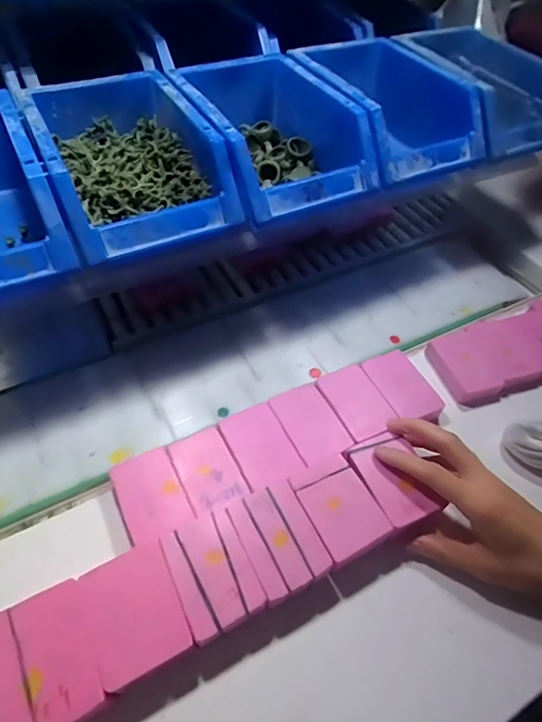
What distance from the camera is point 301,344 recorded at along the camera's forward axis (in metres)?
0.442

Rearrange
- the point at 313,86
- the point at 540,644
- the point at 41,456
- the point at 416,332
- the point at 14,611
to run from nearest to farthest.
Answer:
the point at 14,611 < the point at 540,644 < the point at 41,456 < the point at 313,86 < the point at 416,332

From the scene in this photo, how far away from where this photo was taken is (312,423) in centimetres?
37.5

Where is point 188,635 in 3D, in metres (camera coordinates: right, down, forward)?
(-0.049, 0.164, 0.268)

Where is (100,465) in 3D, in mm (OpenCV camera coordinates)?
(-136, 83, 358)

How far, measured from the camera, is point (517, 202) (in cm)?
57.2

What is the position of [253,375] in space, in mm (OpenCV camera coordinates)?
(-16, 14, 419)

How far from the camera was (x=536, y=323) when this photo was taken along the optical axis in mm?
446

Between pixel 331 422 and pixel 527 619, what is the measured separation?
7.46 inches

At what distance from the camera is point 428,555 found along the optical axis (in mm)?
321

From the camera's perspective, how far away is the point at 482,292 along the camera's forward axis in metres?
0.492

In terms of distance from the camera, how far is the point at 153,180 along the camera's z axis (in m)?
0.360

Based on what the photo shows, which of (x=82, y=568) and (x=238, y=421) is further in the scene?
(x=238, y=421)

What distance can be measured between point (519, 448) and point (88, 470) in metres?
0.347

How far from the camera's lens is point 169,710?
0.269 m

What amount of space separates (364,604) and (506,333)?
0.284 meters

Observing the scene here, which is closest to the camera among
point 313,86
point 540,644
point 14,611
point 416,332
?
point 14,611

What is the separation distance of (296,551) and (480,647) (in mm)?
137

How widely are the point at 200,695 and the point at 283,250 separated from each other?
43.2 centimetres

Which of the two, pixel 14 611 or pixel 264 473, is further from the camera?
pixel 264 473

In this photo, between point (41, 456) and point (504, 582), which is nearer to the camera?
point (504, 582)

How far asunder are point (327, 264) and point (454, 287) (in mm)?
143

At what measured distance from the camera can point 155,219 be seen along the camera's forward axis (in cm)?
32.7
